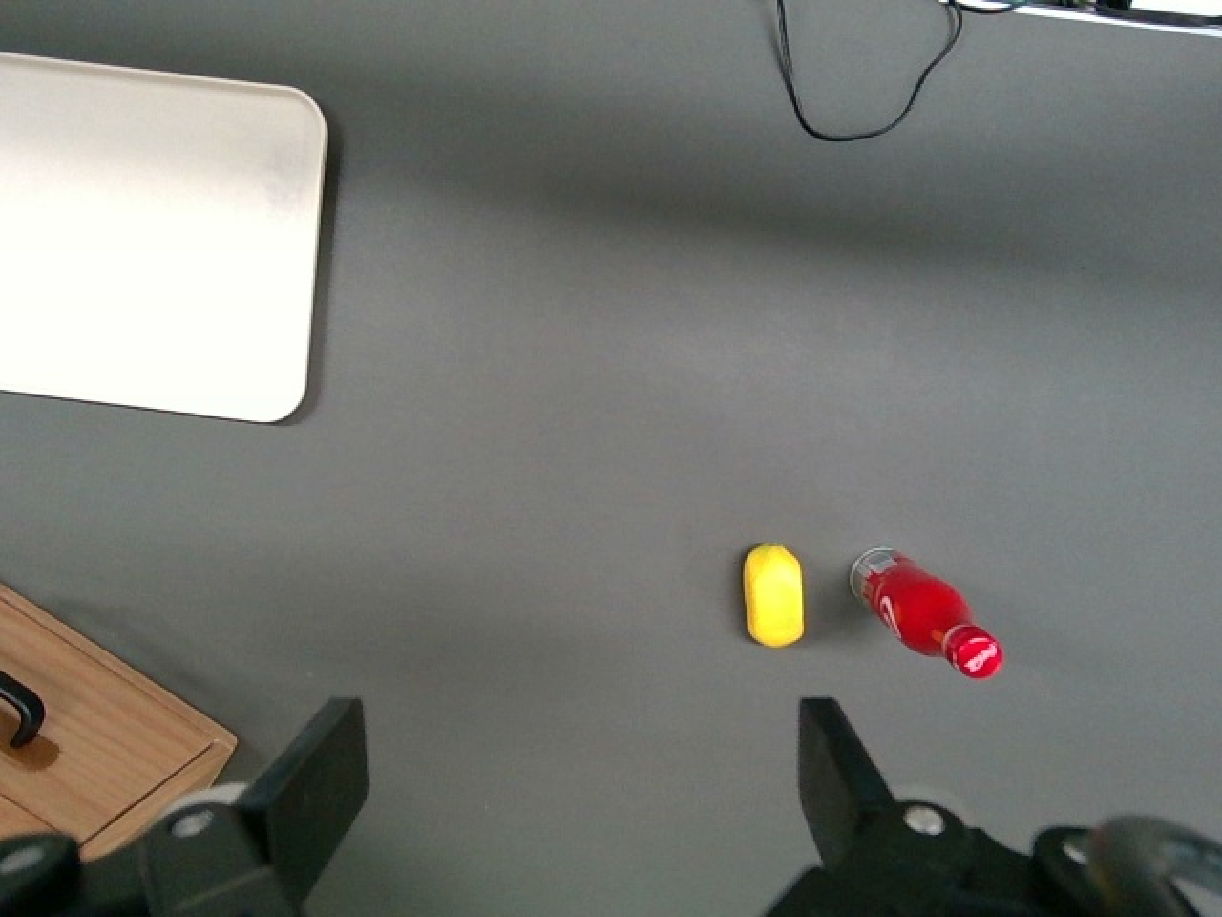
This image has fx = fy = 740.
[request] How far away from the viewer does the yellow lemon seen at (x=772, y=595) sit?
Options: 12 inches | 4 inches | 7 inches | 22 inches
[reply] 22 inches
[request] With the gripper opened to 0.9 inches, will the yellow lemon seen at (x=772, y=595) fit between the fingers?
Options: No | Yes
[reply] No
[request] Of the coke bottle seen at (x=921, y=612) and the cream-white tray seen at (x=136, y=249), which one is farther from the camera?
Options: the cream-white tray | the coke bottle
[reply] the cream-white tray
